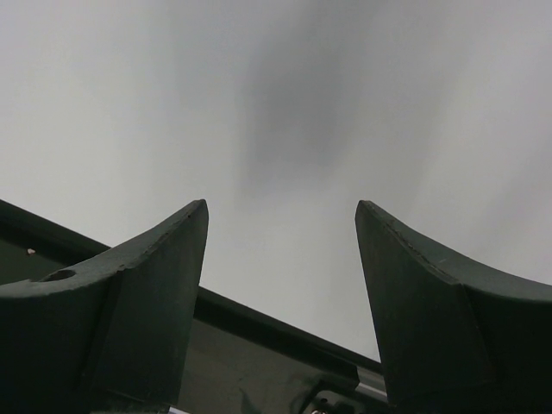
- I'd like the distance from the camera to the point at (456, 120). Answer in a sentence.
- The point at (456, 120) sits 9.6 inches from the camera.
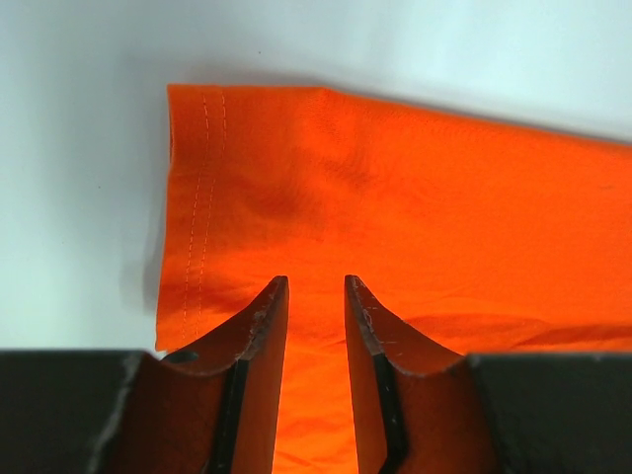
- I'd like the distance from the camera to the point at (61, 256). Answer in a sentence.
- The point at (61, 256) sits 6.3 inches from the camera.
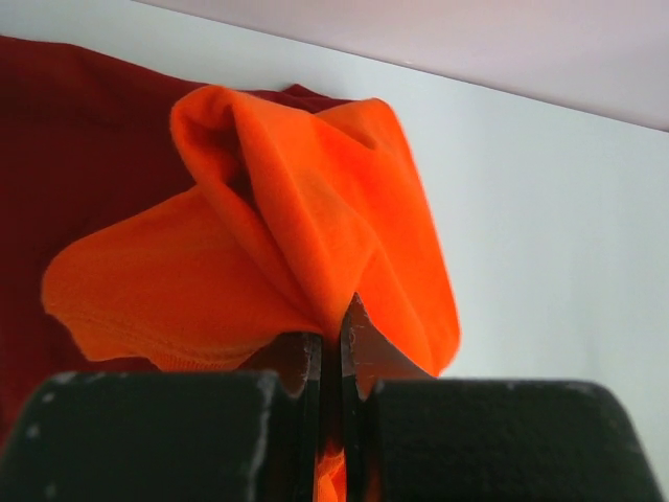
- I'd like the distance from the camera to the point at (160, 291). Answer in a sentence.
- The point at (160, 291) sits 4.4 inches from the camera.
